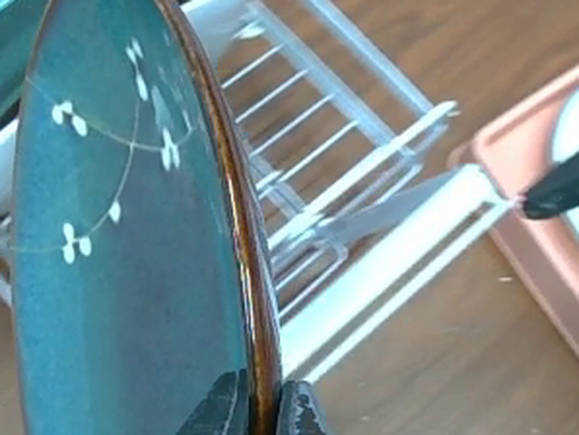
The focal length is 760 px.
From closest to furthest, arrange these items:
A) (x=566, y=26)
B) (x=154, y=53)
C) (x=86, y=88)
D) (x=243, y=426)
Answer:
(x=243, y=426)
(x=154, y=53)
(x=86, y=88)
(x=566, y=26)

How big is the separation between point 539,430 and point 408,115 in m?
0.256

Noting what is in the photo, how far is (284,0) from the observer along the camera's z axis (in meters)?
0.624

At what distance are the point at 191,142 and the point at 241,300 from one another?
0.131ft

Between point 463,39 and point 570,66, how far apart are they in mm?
96

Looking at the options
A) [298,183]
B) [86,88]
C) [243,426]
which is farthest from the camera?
[298,183]

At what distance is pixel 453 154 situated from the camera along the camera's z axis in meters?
0.588

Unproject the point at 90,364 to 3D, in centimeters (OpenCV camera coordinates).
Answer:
(-5.4, 4.0, 20.3)

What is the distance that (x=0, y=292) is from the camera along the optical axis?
1.568 feet

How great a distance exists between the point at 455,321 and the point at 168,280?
396mm

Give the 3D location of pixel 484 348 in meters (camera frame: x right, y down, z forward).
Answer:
(0.139, 0.094, 0.533)

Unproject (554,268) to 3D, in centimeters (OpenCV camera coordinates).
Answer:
(18.7, 3.7, 52.9)

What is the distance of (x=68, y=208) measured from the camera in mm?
212

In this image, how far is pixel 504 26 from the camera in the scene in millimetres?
650

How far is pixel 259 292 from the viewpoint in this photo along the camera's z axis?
139mm

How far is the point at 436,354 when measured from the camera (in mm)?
526

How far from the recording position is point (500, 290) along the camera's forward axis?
553 mm

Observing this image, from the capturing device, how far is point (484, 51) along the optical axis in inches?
25.06

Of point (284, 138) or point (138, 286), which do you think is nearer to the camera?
point (138, 286)

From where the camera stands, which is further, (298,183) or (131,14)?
(298,183)

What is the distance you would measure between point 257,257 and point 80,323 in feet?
0.283

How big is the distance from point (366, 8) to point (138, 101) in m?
0.483

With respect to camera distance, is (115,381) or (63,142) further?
(63,142)
